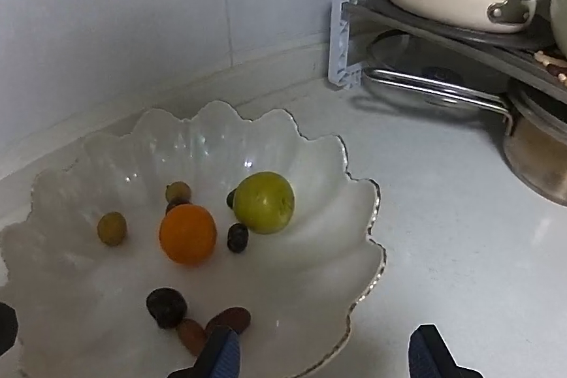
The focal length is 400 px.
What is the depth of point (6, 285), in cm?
21.2
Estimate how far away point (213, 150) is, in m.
0.349
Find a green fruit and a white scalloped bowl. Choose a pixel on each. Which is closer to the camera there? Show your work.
Green fruit: pixel (265, 202), depth ≈ 29.8 cm
White scalloped bowl: pixel (91, 341), depth ≈ 24.4 cm
Comparison: 24.4 < 29.8
Closer: white scalloped bowl
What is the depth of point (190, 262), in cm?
29.0
